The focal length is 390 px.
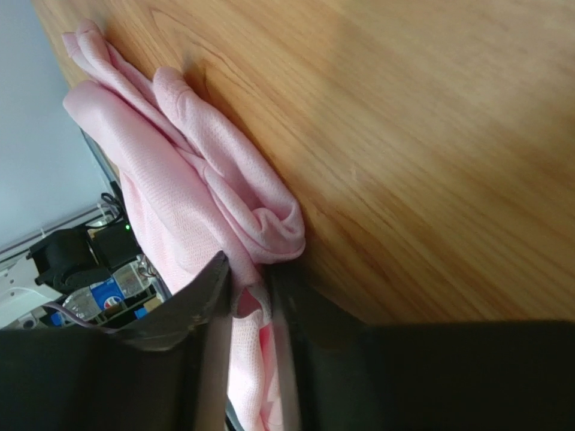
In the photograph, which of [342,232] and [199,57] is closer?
[342,232]

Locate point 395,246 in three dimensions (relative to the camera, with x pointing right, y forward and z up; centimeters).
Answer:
(2.4, 9.0, -0.7)

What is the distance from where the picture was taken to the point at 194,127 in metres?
0.13

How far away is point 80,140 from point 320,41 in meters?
0.83

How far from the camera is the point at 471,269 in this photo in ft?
0.24

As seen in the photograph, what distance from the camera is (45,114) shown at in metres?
0.69

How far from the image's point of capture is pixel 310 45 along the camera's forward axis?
0.08 metres

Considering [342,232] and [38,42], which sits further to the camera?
[38,42]

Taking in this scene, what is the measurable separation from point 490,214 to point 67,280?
1.886 feet

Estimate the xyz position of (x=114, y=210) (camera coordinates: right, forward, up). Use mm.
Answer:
(-296, 636, 9)

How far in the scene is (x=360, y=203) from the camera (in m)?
0.09

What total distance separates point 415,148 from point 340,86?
0.067 feet

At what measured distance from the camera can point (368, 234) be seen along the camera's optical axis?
0.10 m

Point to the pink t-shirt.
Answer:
[182,179]

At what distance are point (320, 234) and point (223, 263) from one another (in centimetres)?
3.4

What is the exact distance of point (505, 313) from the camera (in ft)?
0.24

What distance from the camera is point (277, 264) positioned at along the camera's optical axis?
0.443 feet

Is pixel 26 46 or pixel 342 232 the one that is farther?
pixel 26 46
